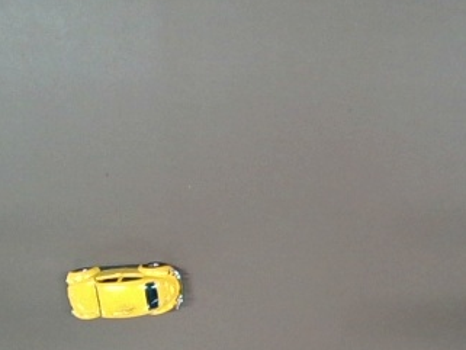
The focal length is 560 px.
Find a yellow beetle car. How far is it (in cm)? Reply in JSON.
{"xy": [119, 291], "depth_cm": 50.1}
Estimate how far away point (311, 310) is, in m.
0.535
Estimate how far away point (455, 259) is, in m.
0.515
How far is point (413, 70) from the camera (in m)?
0.473
